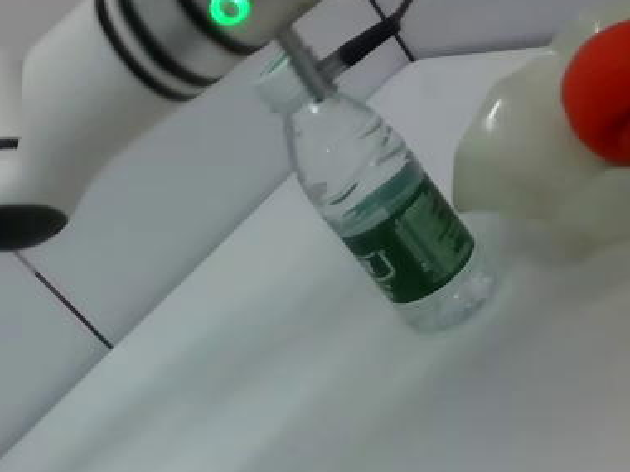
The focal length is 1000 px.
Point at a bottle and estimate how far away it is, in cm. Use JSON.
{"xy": [357, 169], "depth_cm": 53.6}
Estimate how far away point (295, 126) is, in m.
0.537
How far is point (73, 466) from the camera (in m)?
0.804
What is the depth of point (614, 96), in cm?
55.0
